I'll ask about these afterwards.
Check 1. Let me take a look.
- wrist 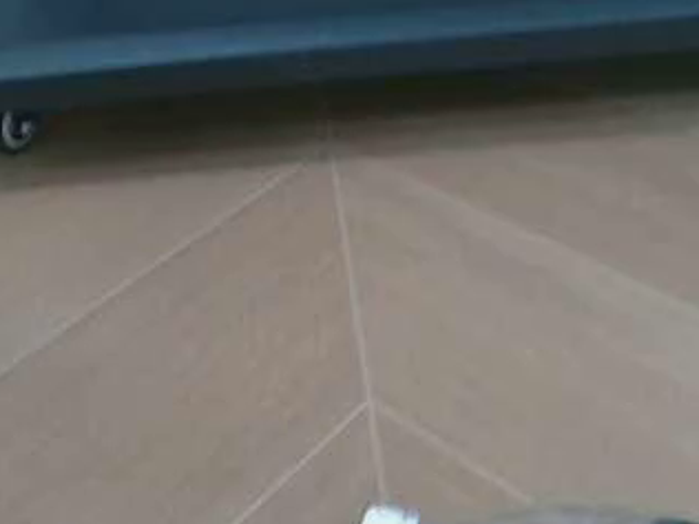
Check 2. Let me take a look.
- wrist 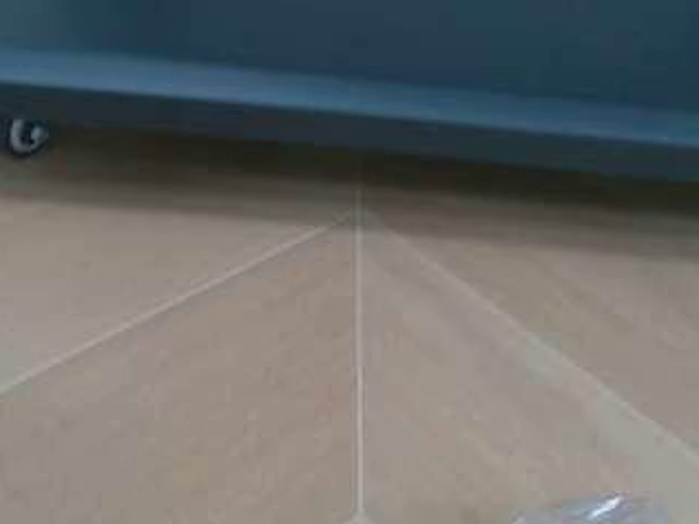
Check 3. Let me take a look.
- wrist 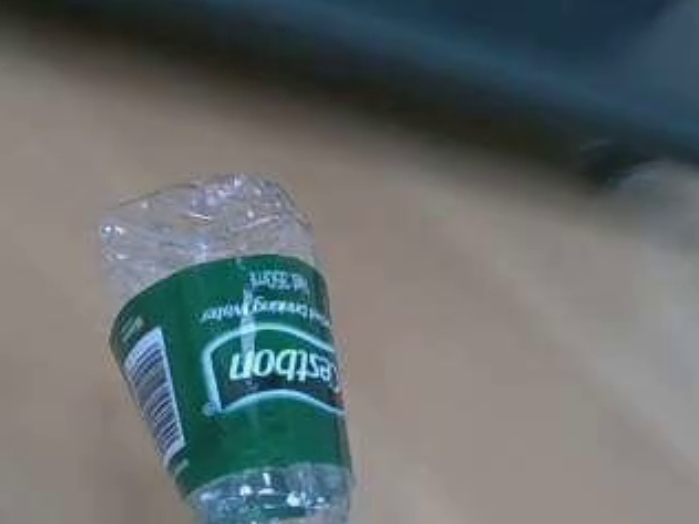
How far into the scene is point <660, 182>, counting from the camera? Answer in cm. 61.6
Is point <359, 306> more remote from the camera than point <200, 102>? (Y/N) N
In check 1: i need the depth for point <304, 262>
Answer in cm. 44.2
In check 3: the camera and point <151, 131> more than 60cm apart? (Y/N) N
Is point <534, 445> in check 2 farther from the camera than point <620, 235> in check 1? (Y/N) N
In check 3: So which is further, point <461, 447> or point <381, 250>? point <381, 250>
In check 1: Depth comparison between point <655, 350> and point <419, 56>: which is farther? point <419, 56>
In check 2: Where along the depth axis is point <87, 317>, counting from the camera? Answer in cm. 39.0
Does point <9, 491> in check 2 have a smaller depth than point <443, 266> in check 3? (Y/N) Y
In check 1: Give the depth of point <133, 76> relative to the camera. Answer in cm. 44.2
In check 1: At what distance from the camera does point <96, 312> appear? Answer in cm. 41.1
